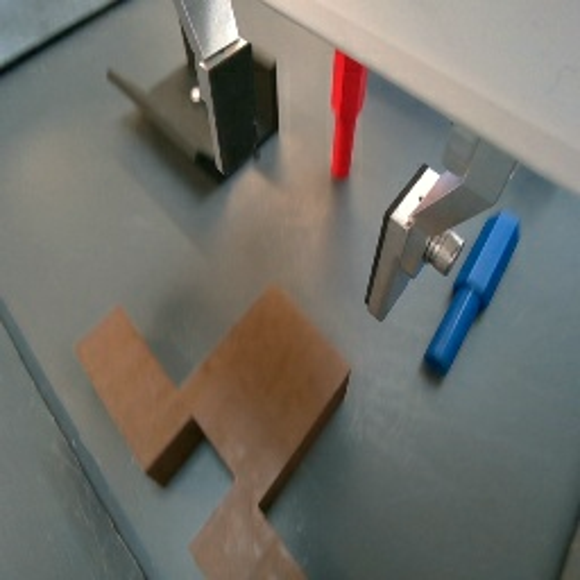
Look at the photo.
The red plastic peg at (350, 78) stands 7.5 centimetres high.
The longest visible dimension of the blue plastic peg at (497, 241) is 10.2 centimetres.
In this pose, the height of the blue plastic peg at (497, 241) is 2.1 centimetres.
